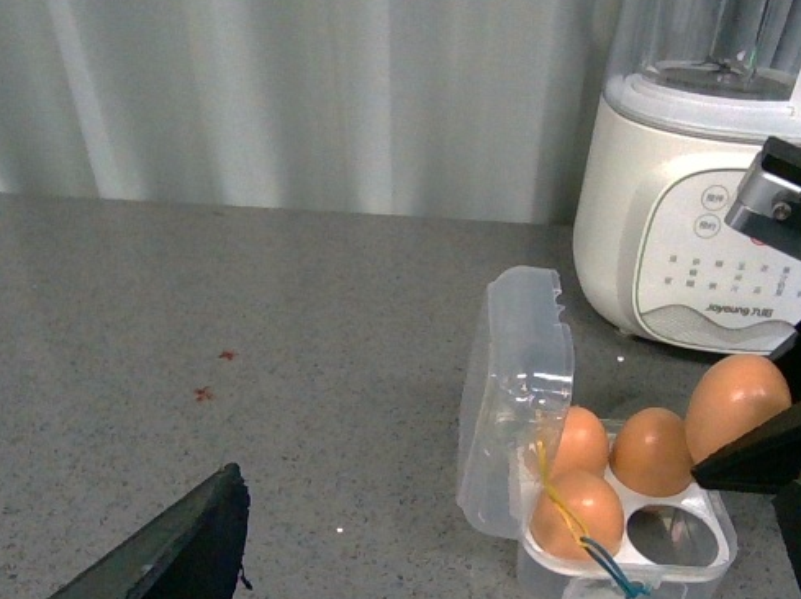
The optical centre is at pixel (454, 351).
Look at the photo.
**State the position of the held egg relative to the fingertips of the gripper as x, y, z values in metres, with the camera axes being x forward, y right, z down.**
(0.161, 0.106, 0.001)

